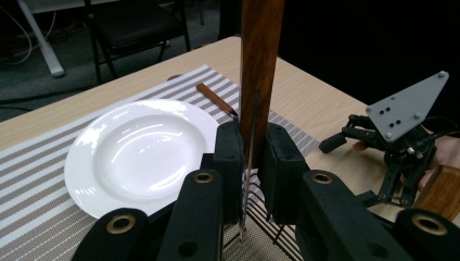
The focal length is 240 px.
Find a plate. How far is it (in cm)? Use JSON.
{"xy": [138, 149], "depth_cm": 35.0}
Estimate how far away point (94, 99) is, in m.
0.432
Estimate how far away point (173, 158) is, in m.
0.344
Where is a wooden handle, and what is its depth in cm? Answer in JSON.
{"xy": [203, 89], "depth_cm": 45.5}
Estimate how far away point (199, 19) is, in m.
2.188
